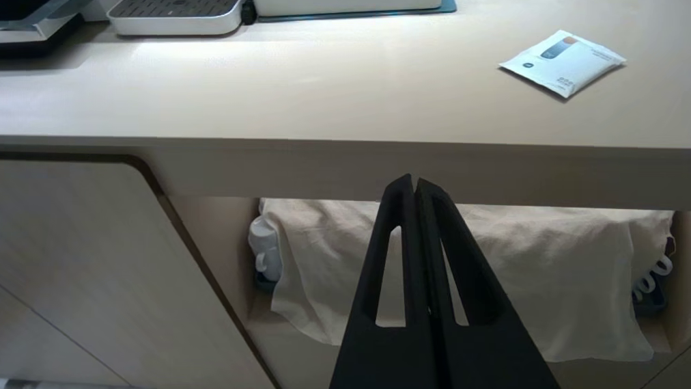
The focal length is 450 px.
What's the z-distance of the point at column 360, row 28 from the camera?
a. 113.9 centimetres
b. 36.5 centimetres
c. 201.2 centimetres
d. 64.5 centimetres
d
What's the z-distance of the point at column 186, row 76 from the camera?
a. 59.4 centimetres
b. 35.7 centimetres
a
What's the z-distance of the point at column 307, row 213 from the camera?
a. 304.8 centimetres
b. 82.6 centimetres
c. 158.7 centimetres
b
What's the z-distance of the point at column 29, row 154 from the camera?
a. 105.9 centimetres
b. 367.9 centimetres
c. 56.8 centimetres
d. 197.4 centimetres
c
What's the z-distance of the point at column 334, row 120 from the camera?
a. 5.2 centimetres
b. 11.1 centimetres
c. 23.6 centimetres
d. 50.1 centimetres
d
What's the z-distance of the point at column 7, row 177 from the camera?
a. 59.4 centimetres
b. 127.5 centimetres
a
